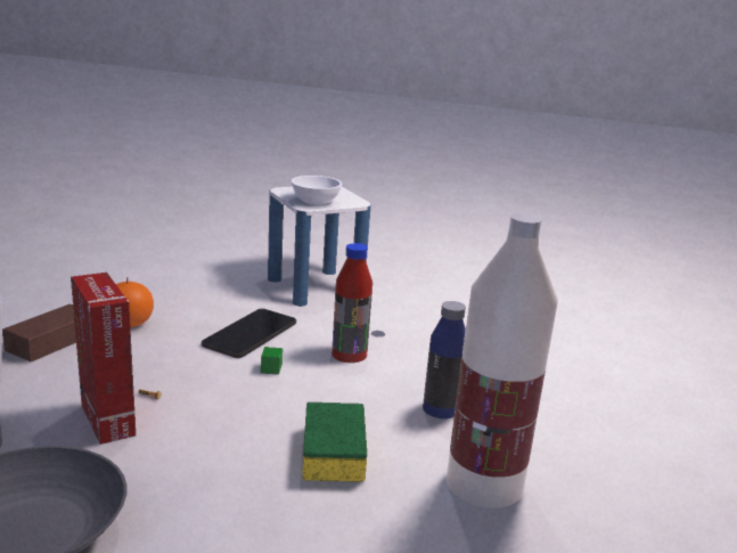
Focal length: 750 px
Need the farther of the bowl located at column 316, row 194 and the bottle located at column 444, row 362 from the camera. I think the bowl.
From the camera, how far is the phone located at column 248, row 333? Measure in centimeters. Around 113.0 cm.
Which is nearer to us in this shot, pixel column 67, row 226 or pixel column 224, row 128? pixel column 67, row 226
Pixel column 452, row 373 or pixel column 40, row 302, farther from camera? Pixel column 40, row 302 is further.
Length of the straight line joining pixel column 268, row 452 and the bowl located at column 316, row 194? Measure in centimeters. They're about 46.7 cm apart.
